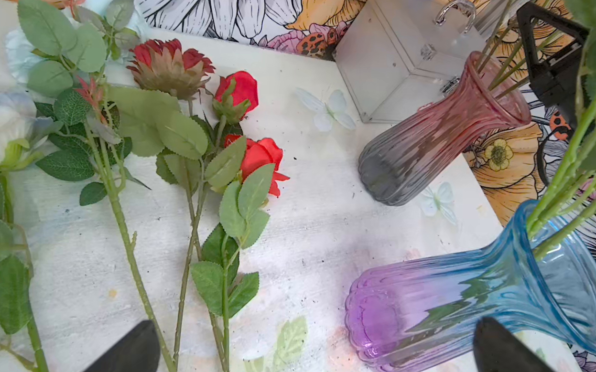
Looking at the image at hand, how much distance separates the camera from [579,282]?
23.6 centimetres

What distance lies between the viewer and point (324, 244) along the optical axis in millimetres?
407

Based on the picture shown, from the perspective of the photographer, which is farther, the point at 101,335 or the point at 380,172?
the point at 380,172

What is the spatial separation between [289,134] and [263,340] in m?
0.250

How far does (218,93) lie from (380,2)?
1.009 ft

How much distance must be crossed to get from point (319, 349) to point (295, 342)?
0.029m

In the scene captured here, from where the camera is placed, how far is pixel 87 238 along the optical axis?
29.7 cm

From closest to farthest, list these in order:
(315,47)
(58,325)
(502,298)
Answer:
(502,298) → (58,325) → (315,47)

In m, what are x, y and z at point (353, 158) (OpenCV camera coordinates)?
(0.089, -0.043, 0.503)

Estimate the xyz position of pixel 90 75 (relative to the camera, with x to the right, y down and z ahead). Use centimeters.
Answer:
(-20.0, -10.1, 32.0)

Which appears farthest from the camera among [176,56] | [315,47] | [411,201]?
[315,47]

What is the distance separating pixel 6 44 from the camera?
0.292 metres

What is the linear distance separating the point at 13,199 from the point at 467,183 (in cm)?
67.4

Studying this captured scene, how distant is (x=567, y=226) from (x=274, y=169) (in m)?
0.264

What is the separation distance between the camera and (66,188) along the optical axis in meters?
0.305

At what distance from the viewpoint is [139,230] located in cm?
31.8

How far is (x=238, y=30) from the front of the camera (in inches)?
19.77

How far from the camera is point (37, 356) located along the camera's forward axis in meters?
0.244

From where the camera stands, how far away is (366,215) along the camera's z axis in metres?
0.462

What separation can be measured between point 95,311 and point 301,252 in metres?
0.199

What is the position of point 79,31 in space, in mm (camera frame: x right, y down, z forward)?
(-201, -135, 303)
